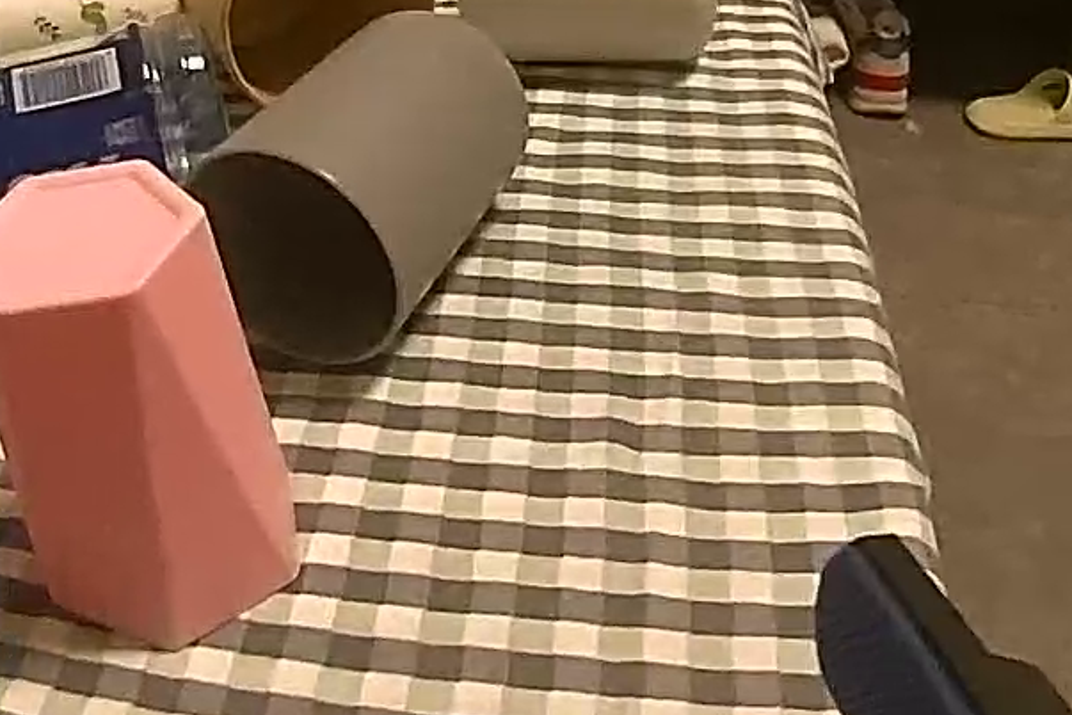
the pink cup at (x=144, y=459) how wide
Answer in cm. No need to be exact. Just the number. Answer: 5
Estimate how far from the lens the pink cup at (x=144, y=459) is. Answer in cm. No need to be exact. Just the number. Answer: 21
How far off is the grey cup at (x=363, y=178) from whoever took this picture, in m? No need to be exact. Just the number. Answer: 0.28
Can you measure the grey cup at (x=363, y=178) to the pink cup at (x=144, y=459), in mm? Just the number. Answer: 100
